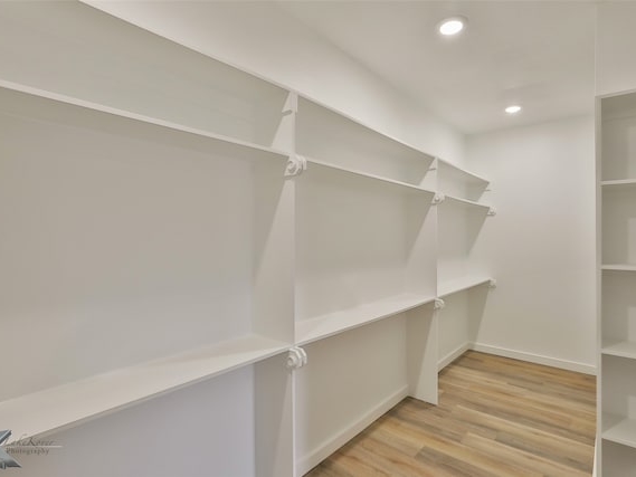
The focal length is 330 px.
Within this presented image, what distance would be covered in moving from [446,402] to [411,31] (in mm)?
2751

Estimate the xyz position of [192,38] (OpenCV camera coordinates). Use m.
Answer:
(-0.54, -0.87, 1.47)

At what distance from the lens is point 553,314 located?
349 cm

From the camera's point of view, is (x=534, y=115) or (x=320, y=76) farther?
(x=534, y=115)

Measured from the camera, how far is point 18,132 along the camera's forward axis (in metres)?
1.05

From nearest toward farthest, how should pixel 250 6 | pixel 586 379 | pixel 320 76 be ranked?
pixel 250 6 < pixel 320 76 < pixel 586 379

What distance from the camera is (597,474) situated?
1.68 m

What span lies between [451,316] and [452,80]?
2.37 metres

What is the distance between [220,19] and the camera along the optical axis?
1.57m

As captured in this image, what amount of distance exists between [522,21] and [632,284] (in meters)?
1.57

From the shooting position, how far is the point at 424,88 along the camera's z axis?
2773 mm

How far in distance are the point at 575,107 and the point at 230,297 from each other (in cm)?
362

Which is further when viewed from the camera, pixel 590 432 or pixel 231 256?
pixel 590 432

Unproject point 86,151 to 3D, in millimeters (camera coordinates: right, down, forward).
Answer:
(-800, -301, 1178)

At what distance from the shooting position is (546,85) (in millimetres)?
2717

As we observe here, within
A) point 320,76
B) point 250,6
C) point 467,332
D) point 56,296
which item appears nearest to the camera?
point 56,296

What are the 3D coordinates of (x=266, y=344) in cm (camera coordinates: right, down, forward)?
(-23, 48, 153)

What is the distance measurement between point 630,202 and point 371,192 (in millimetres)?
1443

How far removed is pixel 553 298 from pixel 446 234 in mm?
1333

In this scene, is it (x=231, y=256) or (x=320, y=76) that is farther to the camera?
(x=320, y=76)

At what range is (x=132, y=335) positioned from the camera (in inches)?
50.7

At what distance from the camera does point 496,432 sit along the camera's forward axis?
7.52 feet

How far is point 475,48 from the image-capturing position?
86.0 inches
